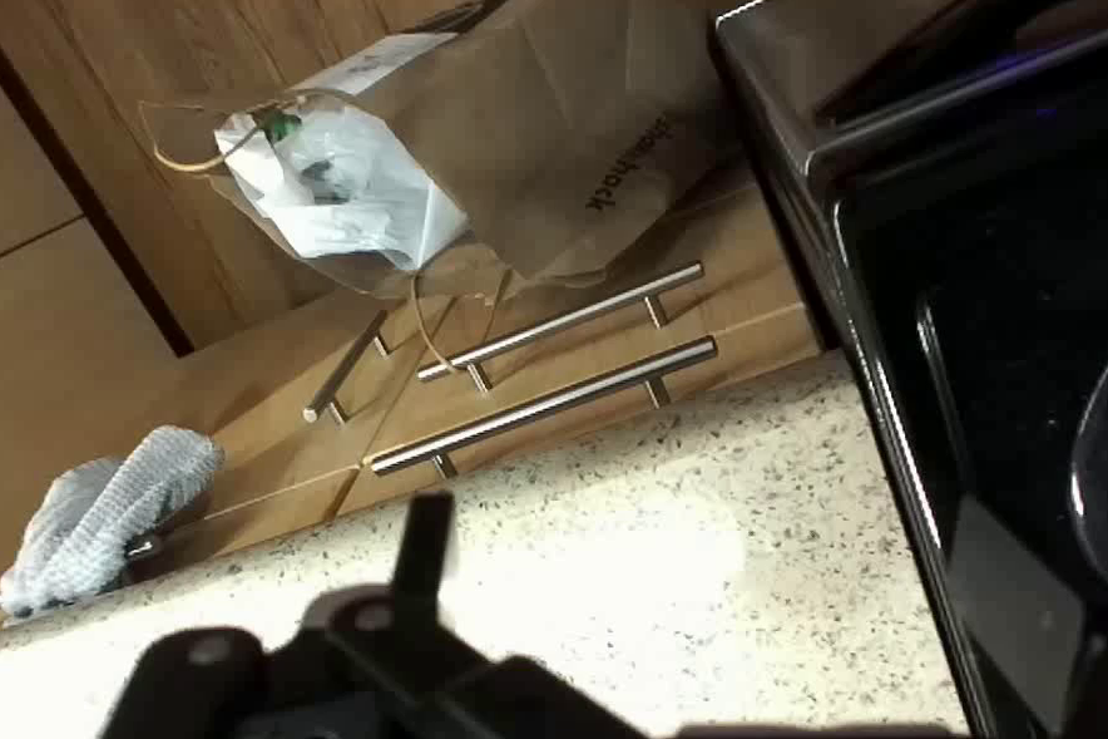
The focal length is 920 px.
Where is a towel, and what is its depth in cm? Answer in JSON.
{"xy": [114, 498], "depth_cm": 60.4}
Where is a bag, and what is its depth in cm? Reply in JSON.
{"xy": [554, 109], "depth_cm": 70.3}
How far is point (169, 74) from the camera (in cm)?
118.3
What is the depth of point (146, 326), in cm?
124.4
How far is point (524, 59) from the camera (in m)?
0.695
